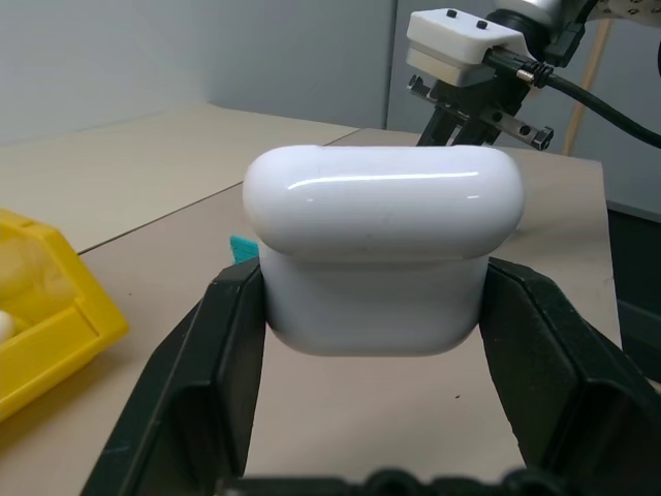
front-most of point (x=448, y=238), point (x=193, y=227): point (x=448, y=238)
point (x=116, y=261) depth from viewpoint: 12 in
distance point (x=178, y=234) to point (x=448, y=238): 13 in
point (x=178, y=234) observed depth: 14 in
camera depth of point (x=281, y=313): 3 in
